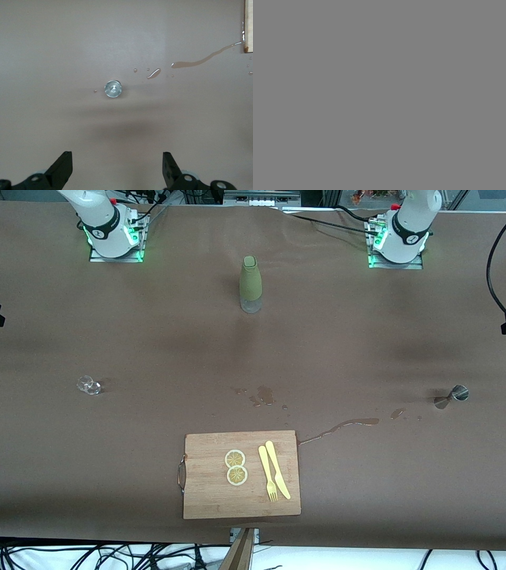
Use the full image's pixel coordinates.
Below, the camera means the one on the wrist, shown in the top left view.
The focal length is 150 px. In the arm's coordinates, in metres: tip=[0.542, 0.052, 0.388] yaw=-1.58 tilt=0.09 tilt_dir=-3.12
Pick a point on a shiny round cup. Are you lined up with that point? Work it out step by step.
Shiny round cup: pixel (113, 88)
Going straight down, the gripper lands at: (124, 95)
Error right in the picture ≈ -0.038 m
Error up in the picture ≈ 0.024 m
Picture right, in the arm's axes = (cos(yaw), sin(yaw)) = (cos(-1.58), sin(-1.58)) = (-0.009, -1.000)
Picture up, in the arm's axes = (-sin(yaw), cos(yaw)) = (1.000, -0.009)
Move = error right × picture right + error up × picture up = -0.038 × (-0.009, -1.000) + 0.024 × (1.000, -0.009) = (0.024, 0.038) m
Goal = tip + move = (0.542, 0.052) + (0.024, 0.038) = (0.566, 0.090) m
Distance to move = √(0.024² + 0.038²) = 0.045 m
Lined up (within 0.02 m)? 0.045 ≥ 0.02, so no
